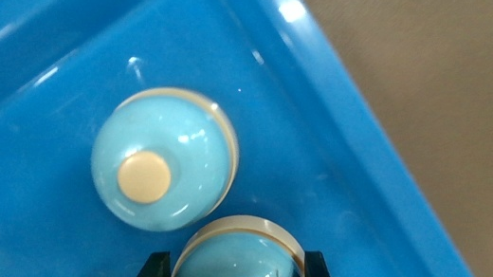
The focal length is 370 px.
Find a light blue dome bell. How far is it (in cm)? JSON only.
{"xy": [166, 151], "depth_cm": 14.5}
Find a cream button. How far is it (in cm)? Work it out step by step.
Location: (142, 175)
Edges: (118, 177), (170, 177)
Size in the image = 170 - 118 = 52 px
Actual size ≈ 2.0 cm
Distance from the camera = focal length * actual size / size in the image = 370 * 2.0 / 52 = 14.2 cm
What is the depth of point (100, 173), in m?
0.151
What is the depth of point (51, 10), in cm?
14.5
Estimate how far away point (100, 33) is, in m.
0.171
